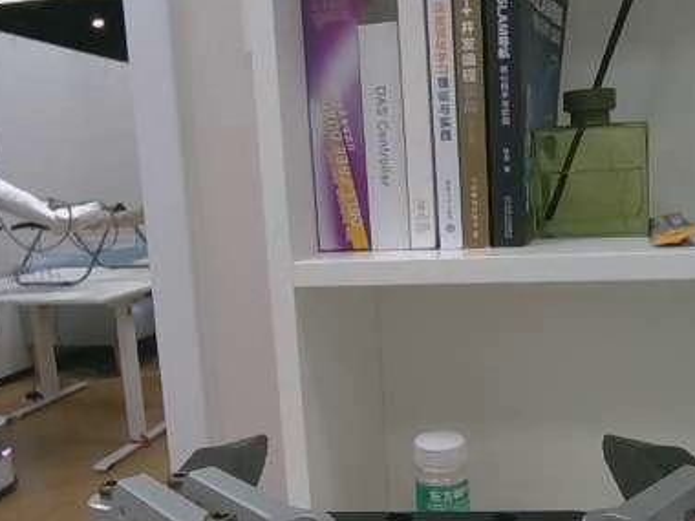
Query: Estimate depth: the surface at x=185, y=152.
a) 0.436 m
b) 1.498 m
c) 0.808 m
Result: c)
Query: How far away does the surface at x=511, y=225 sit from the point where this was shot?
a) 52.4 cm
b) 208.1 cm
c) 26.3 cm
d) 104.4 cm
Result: a)
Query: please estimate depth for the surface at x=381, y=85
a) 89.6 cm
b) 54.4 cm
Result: b)
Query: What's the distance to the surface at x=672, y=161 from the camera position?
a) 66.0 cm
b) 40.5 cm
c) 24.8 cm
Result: a)
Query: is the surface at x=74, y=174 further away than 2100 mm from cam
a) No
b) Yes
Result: b)
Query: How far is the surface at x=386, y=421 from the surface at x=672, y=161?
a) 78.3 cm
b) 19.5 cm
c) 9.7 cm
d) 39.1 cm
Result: d)
